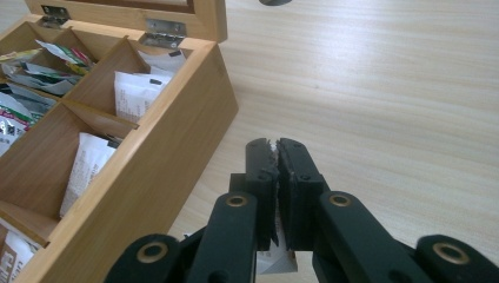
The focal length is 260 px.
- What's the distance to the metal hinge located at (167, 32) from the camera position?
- 19.4 centimeters
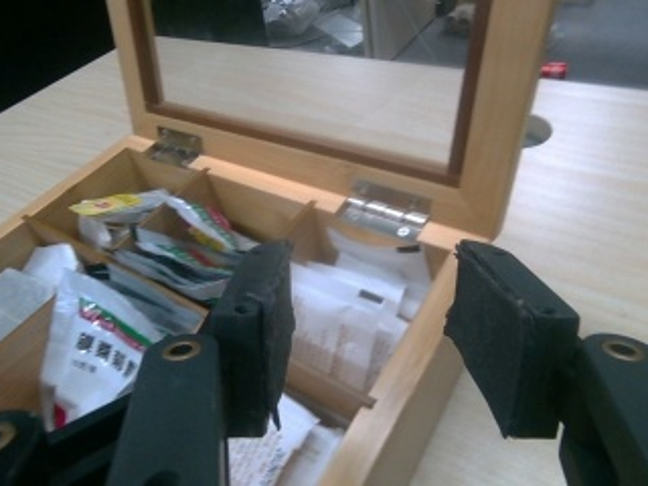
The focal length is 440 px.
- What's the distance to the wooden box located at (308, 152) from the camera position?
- 20.6 centimeters
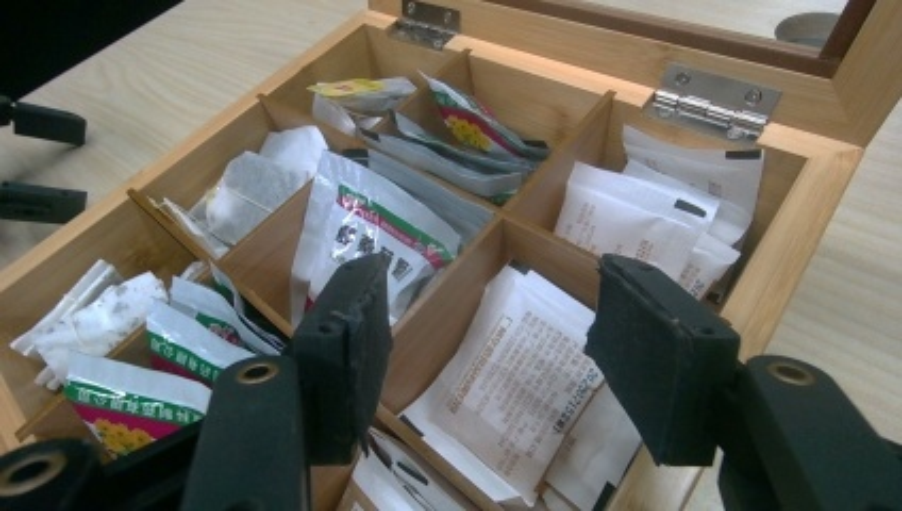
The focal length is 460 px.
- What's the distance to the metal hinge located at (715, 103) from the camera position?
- 16.1 centimeters
